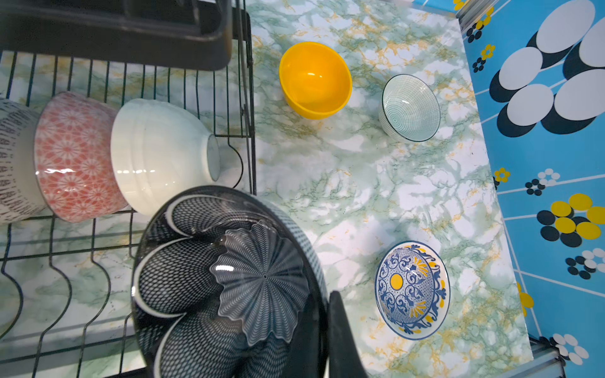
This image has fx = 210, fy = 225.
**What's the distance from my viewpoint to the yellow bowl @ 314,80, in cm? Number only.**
36.1

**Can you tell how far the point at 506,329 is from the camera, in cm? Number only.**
39.6

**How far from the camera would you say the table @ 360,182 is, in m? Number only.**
0.371

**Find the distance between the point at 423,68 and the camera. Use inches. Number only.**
18.2

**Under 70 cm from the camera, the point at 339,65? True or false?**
True.

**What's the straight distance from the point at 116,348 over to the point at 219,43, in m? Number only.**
0.334

